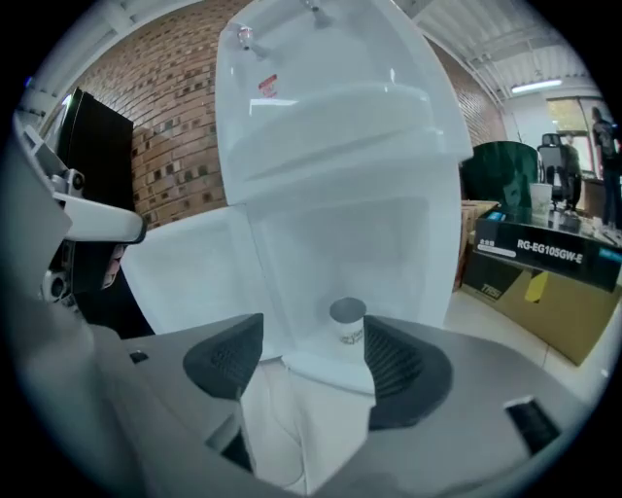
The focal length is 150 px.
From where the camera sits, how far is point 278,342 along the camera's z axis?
0.293 metres

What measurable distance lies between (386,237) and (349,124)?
0.136 m

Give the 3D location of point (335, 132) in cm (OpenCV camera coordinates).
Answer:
(2.0, -9.7, 10.4)

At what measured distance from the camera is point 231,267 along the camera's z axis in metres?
0.242

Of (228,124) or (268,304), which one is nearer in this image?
(228,124)

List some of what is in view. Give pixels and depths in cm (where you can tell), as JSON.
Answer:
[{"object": "small white paper cup", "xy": [347, 326], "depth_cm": 24.8}, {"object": "white ledge", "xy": [326, 369], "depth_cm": 25.8}, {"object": "water dispenser", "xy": [329, 145]}]

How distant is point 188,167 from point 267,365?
77.6cm

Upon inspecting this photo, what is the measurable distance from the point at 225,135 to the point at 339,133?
0.182 meters

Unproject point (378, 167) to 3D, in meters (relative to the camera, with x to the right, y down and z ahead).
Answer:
(0.057, -0.069, 0.110)

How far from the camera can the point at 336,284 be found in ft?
0.810

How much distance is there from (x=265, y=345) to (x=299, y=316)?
10.9 centimetres

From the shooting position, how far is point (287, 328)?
0.292 m

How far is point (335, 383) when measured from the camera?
0.235 meters

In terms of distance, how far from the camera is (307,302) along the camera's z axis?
11.17 inches

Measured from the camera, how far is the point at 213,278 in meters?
0.237

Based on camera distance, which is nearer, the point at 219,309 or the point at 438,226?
the point at 438,226

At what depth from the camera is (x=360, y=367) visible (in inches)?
9.36

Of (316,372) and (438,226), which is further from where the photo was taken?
(316,372)
